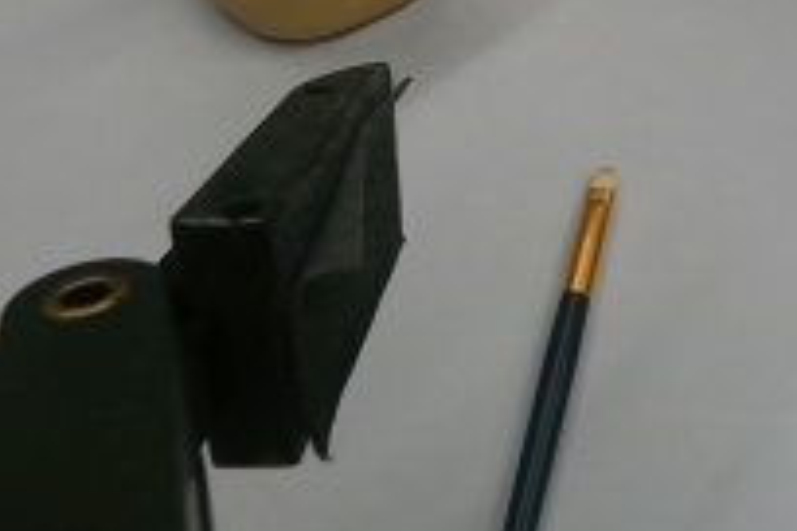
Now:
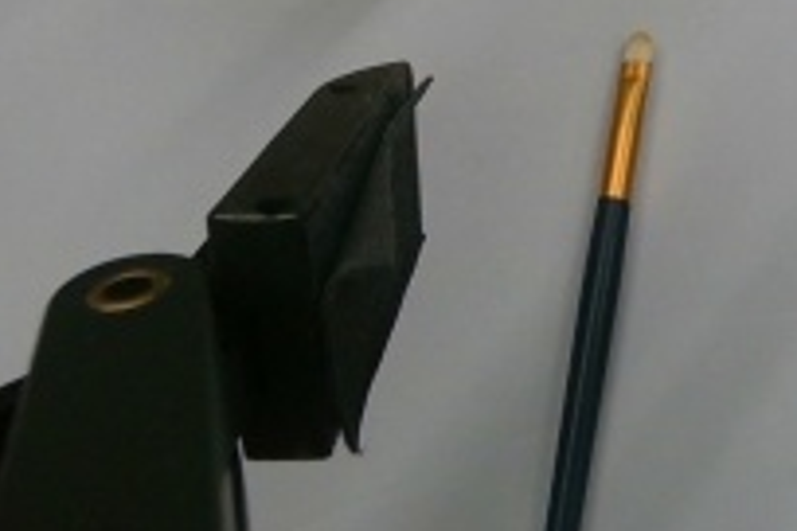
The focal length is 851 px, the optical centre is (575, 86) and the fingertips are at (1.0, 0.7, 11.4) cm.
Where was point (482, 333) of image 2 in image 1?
[446, 399]
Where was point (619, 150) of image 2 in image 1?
[582, 256]
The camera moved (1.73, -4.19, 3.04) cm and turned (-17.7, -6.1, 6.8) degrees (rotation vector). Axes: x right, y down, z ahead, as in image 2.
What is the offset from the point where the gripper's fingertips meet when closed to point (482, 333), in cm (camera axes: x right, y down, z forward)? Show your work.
Same point in image 1: (446, 399)
Lens distortion: small
Corrected for the turn = (446, 399) rotated by (17.7, 6.1, -6.8) degrees = (563, 129)
Parallax in y = 129 - 333 = -204 px
Pixels from centre = 129 - 86 = 43 px
Depth = (focal length * move down - pixels from centre * move ahead) / parallax = (851 * (-4.19) - 43 * 3.04) / (-204) = (-3565.69 - 130.72) / (-204) = -3696.41 / (-204) = 18.1 cm
Right of the camera = (x - centre x) * depth / focal length = (482 - 575) * 18.1 / 851 = -2.0 cm
Down from the camera = (y - centre y) * depth / focal length = (333 - 86) * 18.1 / 851 = 5.3 cm
From the fingertips = (right, down, depth) - fingertips = (-2.0, 5.3, 18.1) - (1.0, 0.7, 11.4) = (-3.0, 4.6, 6.7) cm
Between the fingers? no
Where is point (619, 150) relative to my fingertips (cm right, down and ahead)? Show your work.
Same point in image 1: (582, 256)
Lens distortion: small
Corrected for the turn = (582, 256) rotated by (17.7, 6.1, -6.8) degrees = (677, -16)
Parallax in y = -16 - 150 = -166 px
Pixels from centre = -16 - 86 = -102 px
Depth = (focal length * move down - pixels from centre * move ahead) / parallax = (851 * (-4.19) - (-102) * 3.04) / (-166) = (-3565.69 - (-310.08)) / (-166) = -3255.61 / (-166) = 19.6 cm
Right of the camera = (x - centre x) * depth / focal length = (619 - 575) * 19.6 / 851 = 1.0 cm
Down from the camera = (y - centre y) * depth / focal length = (150 - 86) * 19.6 / 851 = 1.5 cm
From the fingertips = (right, down, depth) - fingertips = (1.0, 1.5, 19.6) - (1.0, 0.7, 11.4) = (0.0, 0.8, 8.2) cm
Between the fingers? no
